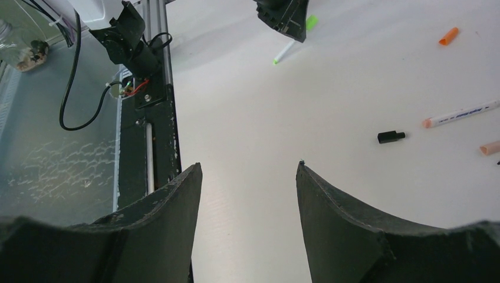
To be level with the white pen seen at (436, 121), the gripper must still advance 0.158 m.
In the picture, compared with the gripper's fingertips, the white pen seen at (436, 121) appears higher.
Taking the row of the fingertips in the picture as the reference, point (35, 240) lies below it.
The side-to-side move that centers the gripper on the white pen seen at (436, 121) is 0.256 m right.
